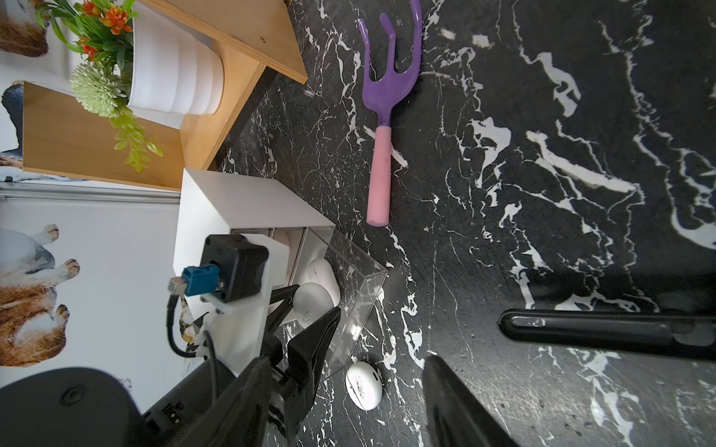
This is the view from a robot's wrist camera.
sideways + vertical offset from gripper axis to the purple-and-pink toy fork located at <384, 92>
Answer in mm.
You'd move 39 mm to the right and 88 mm up.
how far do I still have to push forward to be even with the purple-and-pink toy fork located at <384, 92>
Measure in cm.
Looks like 25.5 cm.
